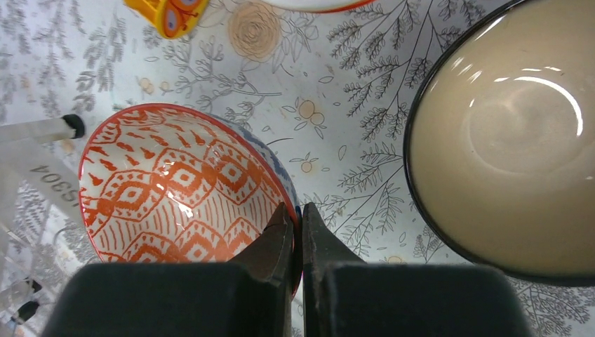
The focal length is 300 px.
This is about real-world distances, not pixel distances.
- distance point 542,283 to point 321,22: 184 millimetres
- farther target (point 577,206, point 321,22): Point 321,22
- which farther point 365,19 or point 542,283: Point 365,19
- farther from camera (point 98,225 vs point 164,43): Point 164,43
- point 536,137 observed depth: 166 millimetres
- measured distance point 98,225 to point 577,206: 243 millimetres
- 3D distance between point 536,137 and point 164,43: 258 millimetres
